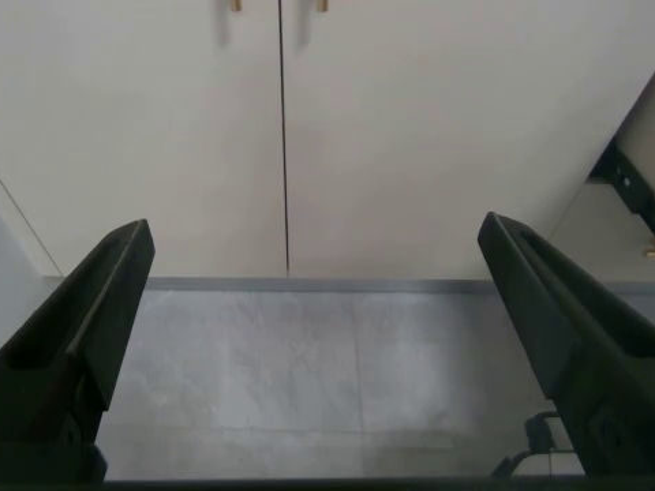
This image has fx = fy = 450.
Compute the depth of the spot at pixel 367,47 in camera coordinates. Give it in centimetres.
approx. 45.5 centimetres
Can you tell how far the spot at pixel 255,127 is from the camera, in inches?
approx. 20.3 inches
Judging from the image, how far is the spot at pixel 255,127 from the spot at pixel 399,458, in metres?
approx. 0.510 metres
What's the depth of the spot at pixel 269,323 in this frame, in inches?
approx. 30.9 inches
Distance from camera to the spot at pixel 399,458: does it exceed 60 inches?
no
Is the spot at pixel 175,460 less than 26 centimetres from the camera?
no
